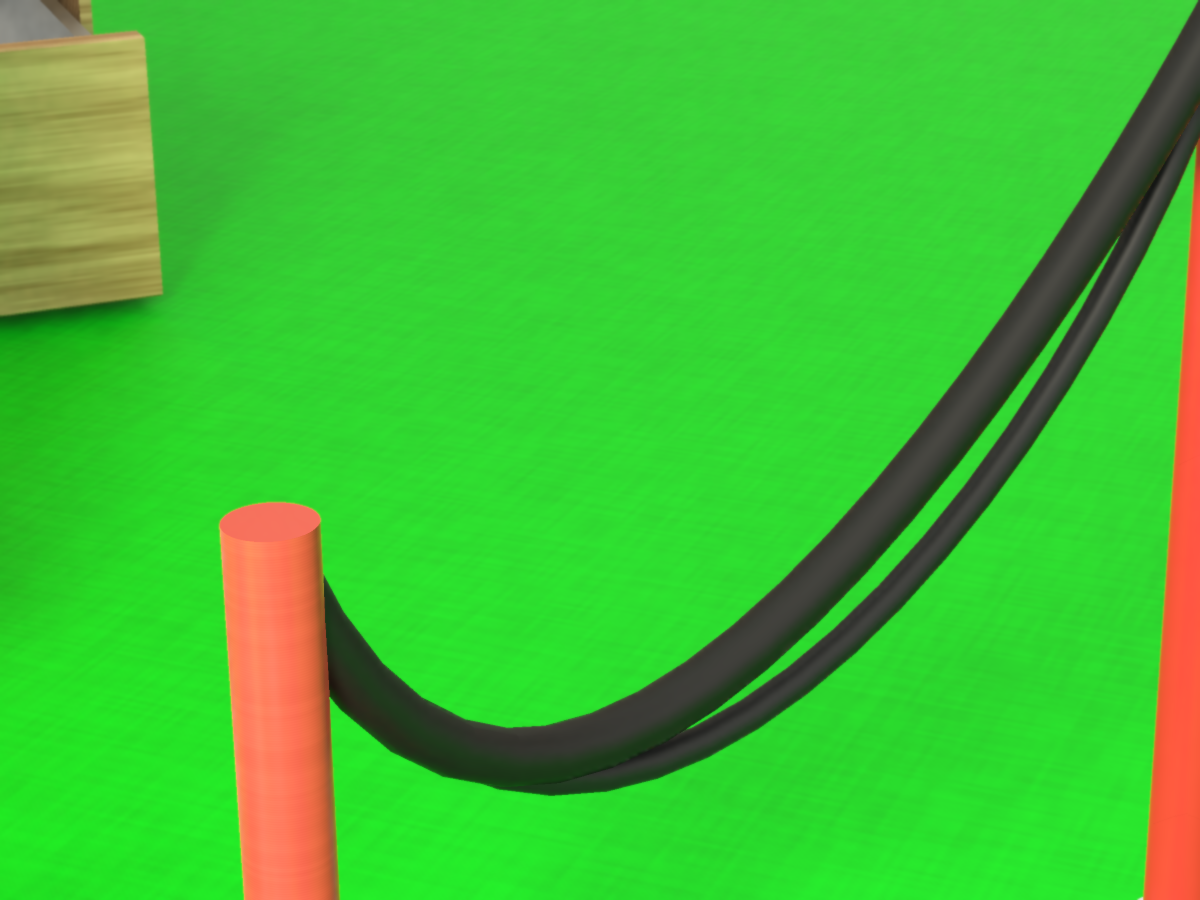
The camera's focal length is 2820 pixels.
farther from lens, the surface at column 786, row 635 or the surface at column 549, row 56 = the surface at column 549, row 56
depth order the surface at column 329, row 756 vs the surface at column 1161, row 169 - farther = the surface at column 1161, row 169
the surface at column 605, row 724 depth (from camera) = 57.2 cm
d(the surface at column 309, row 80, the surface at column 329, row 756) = 118.7 cm
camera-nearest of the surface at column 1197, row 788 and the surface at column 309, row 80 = the surface at column 1197, row 788
